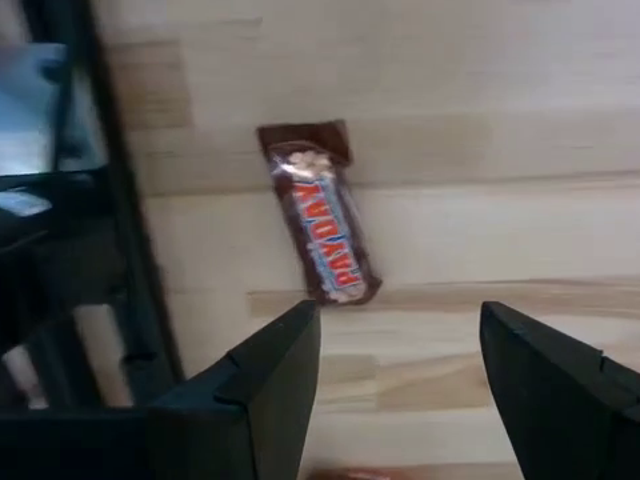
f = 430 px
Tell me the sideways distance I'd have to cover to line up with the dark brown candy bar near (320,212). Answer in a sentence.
Relative to the jaws, the side-to-side position of the dark brown candy bar near (320,212) is 29 millimeters to the left.
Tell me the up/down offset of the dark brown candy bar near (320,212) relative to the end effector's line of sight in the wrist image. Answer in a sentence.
To bring the jaws onto the dark brown candy bar near (320,212) vertically in the wrist view, the gripper should travel 2 millimeters up.
